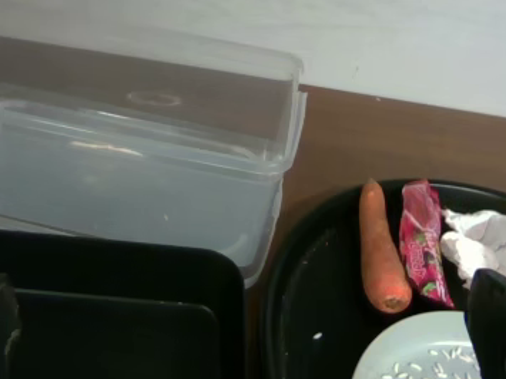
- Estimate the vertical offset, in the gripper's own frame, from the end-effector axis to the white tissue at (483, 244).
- Down: 16.5 centimeters.
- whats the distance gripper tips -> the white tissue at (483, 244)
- Roughly 33.1 centimeters.
